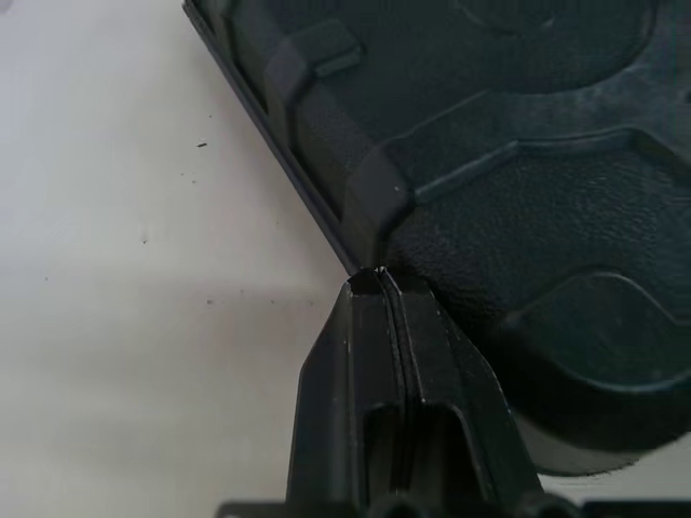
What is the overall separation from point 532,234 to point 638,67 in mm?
57

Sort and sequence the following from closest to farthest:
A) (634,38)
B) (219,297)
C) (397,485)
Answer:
(397,485), (634,38), (219,297)

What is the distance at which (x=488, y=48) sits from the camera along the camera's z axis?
0.356 feet

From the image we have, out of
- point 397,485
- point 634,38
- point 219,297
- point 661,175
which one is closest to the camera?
point 397,485

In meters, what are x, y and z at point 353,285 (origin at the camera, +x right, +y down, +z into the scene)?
(0.002, 0.005, 0.080)

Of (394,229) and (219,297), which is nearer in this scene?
(394,229)

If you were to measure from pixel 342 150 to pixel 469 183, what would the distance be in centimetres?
3.1

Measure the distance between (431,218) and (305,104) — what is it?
0.168ft

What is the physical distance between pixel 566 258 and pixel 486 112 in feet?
0.13

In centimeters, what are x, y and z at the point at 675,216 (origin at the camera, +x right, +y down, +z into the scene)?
(6.4, -0.8, 8.2)

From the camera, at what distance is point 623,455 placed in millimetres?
74

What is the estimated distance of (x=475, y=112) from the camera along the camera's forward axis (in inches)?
3.80

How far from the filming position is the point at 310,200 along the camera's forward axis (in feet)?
0.42

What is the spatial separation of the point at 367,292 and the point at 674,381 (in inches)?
2.04

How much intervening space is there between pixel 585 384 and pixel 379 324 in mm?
35

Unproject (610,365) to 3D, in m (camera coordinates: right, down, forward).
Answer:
(0.044, 0.018, 0.070)

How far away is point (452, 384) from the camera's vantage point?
61 mm

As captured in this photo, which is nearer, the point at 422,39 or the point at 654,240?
the point at 654,240

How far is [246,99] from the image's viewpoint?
0.15m

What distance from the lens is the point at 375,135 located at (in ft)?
0.32

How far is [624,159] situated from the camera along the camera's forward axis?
89mm

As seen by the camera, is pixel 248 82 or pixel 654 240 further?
pixel 248 82

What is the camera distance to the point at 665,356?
70 millimetres
